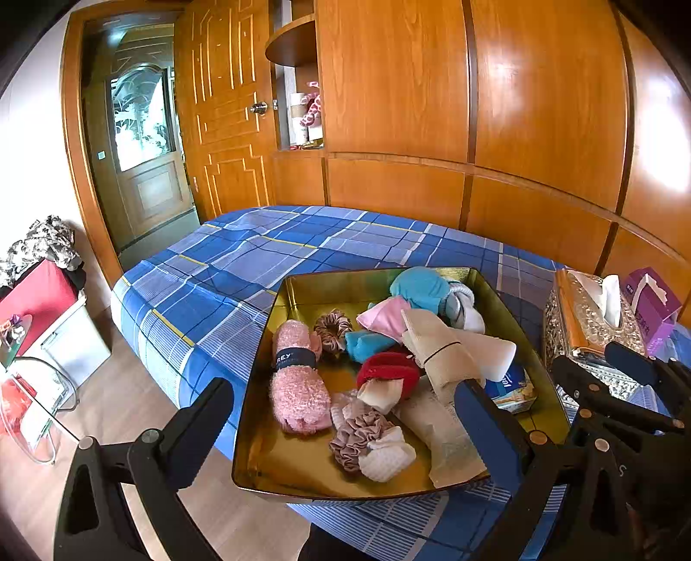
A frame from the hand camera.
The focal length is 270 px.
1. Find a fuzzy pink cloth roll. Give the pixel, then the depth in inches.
(298, 389), 8.6 in
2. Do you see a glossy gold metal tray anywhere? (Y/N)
Y
